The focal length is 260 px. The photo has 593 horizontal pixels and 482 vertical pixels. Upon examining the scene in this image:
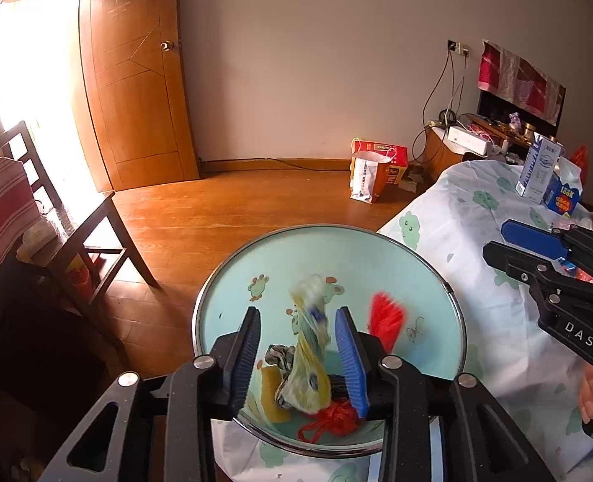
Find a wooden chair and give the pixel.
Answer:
(83, 248)

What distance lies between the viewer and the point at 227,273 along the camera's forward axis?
0.233 m

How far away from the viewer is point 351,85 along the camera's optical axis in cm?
139.5

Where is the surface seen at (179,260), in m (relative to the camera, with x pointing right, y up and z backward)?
(-0.545, -0.088, -1.114)

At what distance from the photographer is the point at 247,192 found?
1553mm

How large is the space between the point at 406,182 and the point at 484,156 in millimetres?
585

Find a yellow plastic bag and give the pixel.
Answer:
(309,352)

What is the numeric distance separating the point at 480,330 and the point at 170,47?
1784mm

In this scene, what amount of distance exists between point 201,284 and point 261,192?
2.407ft

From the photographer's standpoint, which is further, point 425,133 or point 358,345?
point 425,133

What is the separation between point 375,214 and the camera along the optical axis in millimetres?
1376

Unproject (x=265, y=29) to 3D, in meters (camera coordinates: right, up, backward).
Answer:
(-0.185, 1.276, -1.166)

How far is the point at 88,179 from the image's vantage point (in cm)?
164.5

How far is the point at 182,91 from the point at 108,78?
60.6 centimetres

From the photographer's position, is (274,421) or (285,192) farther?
(285,192)

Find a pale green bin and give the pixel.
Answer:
[385,256]

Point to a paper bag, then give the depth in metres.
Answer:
(366, 176), 1.369 metres

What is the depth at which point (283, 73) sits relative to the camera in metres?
1.361

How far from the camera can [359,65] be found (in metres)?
1.302

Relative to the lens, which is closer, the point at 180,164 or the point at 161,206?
the point at 161,206

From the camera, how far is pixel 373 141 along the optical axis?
163.7 centimetres

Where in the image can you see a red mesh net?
[385, 320]
